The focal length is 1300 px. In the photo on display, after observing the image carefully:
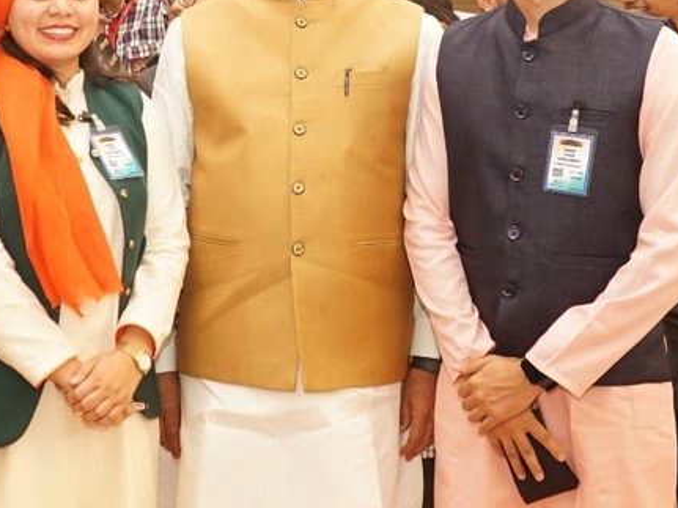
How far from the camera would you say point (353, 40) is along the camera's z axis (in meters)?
2.35

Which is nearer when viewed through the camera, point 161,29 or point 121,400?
point 121,400

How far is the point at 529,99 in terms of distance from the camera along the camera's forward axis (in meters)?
2.23

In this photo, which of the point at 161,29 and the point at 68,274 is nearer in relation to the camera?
the point at 68,274

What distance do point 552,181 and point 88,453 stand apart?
92cm

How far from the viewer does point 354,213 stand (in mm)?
2314

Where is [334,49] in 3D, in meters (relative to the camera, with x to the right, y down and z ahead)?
(-0.01, -0.37, 2.34)

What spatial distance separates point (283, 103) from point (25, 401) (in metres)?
0.68

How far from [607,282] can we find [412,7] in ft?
2.07

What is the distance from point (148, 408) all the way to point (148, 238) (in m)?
0.30

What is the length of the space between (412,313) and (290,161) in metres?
0.37

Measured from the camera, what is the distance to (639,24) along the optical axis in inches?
89.1

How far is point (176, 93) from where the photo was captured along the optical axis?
7.87 ft

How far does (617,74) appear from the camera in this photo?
2217 millimetres

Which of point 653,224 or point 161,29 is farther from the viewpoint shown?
point 161,29

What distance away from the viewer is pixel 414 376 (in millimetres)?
2428

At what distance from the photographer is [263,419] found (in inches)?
91.5

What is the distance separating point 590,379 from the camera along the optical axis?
2192mm

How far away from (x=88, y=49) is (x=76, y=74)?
0.20 ft

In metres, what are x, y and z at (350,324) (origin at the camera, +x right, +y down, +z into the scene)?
(0.02, 0.12, 2.30)

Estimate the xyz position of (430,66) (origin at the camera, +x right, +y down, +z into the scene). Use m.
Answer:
(0.16, -0.34, 2.35)
